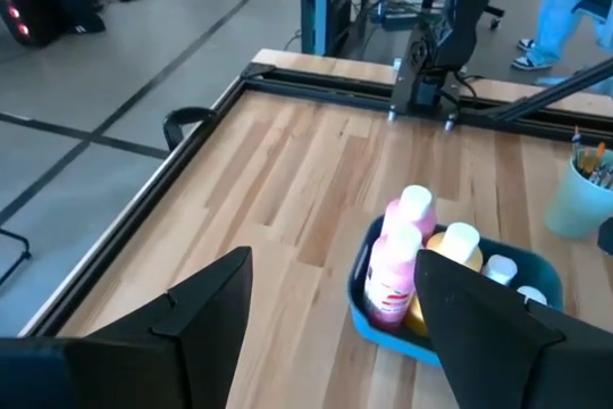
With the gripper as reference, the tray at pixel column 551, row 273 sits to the right.
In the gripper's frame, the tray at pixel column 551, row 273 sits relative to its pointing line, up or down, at 140 mm down.
